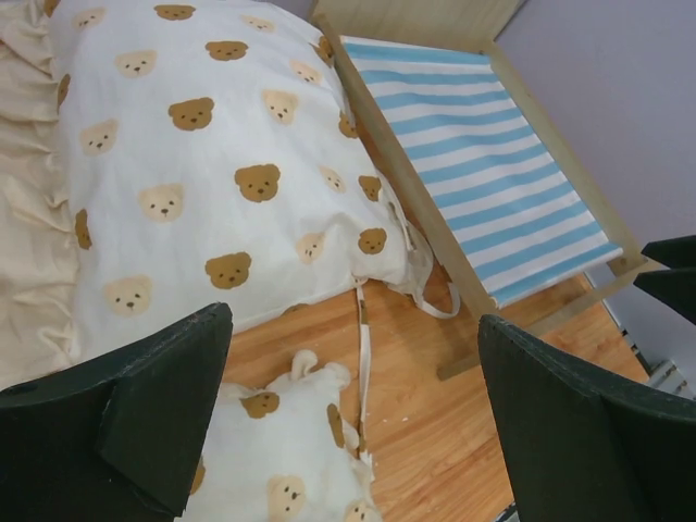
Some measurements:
Tool tip moves 20 in along its heading. Still short of the bear-print quilt at pixel (225,182) afterwards? Write 1 for yes and 0 for no. Answer: 0
Gripper needs to go left or right to reach the small bear-print pillow at pixel (278,462)? Answer: Left.
How far ahead, along the approach direction, is the small bear-print pillow at pixel (278,462) from the gripper fingers, in inches? Answer: About 0.5 in.
The gripper needs to line up with the bear-print quilt at pixel (225,182); what side-to-side move does that take, in inches? Answer: Left by 4.6 in.
